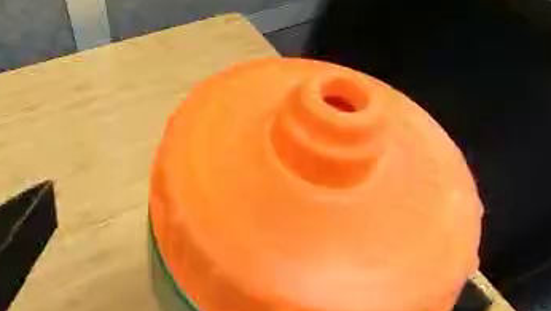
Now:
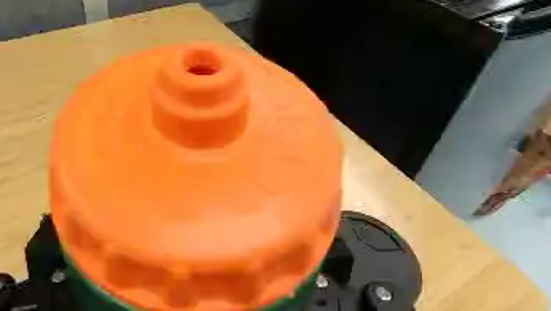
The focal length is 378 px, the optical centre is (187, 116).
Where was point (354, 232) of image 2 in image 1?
out of view
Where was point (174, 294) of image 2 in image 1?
moved
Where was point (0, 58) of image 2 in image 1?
out of view
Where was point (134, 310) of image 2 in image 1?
on the gripper
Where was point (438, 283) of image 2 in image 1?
out of view
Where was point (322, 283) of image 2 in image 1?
on the gripper
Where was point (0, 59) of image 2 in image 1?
out of view
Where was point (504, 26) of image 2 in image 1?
out of view
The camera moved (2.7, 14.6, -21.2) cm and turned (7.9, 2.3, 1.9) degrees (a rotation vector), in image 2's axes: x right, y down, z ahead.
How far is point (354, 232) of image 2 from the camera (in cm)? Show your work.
In image 1: out of view, so can't triangulate
Depth ≈ 33.4 cm
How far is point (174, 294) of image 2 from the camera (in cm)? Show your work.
In image 1: it moved, so can't triangulate
Depth ≈ 6.9 cm
